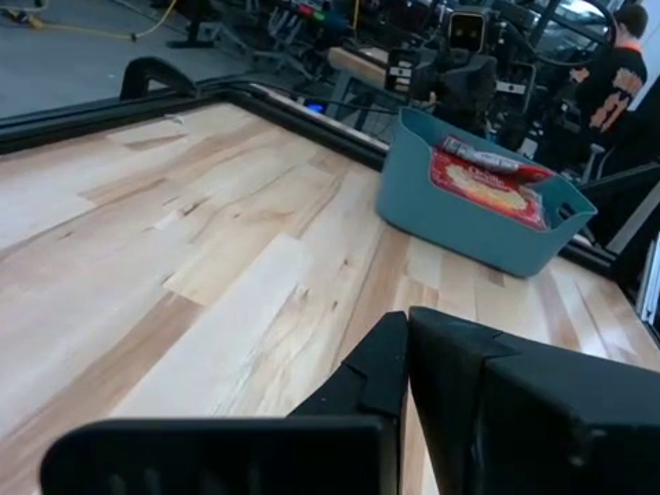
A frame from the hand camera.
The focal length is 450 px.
Depth reading at point (503, 355) (centimeters)? Just the number. 6.3
Please tell me the depth of point (509, 355) as seen from the camera. I need it in centimeters. Just the number. 6.3
Can you tell how far point (73, 87) is from the camera (centimeters)? Just the number. 196.0
